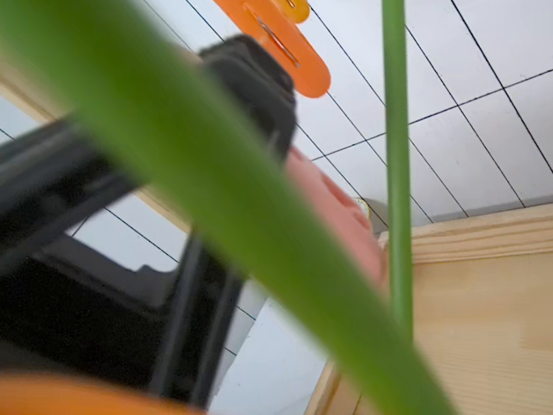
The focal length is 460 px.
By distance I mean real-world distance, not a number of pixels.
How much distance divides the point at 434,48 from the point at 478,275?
0.22 metres

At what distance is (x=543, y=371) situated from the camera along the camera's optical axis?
0.34m

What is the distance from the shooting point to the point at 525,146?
1.375 ft

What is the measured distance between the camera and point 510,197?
47.7 cm

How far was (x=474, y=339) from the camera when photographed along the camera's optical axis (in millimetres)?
409

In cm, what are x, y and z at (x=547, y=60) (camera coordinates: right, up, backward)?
(23.2, 11.9, -34.8)

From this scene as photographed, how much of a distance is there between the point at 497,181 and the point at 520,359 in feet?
0.63

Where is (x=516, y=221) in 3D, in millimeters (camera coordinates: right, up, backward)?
(224, -14, -393)

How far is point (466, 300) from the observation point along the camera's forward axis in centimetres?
44.5

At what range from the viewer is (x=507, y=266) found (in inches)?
16.79

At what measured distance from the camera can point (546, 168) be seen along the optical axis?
1.380 ft

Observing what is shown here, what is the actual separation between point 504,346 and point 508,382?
32 millimetres

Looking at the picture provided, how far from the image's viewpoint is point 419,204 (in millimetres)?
575

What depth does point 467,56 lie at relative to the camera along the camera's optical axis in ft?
1.28

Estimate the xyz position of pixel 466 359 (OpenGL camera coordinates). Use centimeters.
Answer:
(17.6, -13.3, -40.5)
